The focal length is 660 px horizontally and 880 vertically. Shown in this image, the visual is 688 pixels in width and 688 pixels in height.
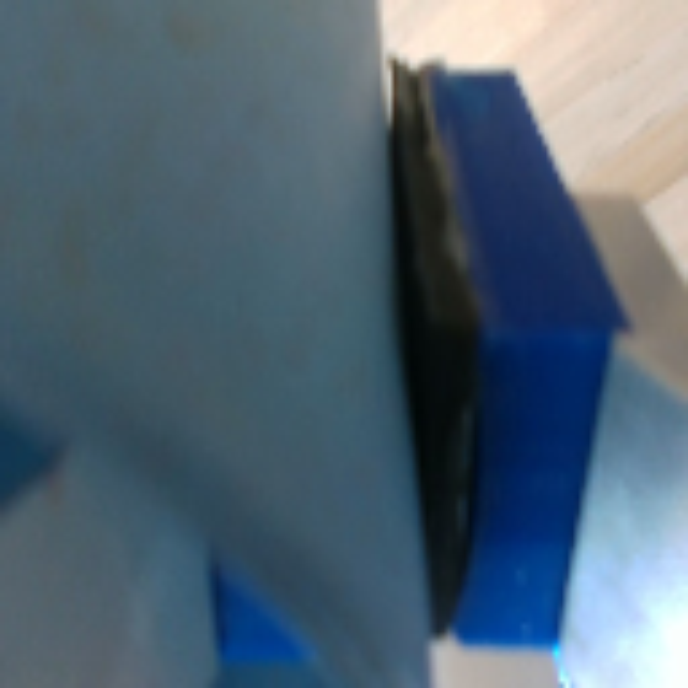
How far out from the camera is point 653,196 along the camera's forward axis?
0.39 metres

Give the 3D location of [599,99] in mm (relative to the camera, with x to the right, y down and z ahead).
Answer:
(137, -98, 361)

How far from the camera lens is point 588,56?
0.35 meters

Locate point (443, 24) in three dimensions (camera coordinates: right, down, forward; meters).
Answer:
(0.049, -0.120, 0.336)

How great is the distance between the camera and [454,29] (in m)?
0.34

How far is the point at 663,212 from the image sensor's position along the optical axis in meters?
0.40

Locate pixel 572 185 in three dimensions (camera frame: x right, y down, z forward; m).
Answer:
(0.131, -0.068, 0.385)

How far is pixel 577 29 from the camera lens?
1.123 feet

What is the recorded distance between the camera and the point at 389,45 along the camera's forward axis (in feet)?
1.11

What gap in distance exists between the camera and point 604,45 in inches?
13.67

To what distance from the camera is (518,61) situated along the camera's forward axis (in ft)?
1.14

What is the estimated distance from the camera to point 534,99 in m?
0.36
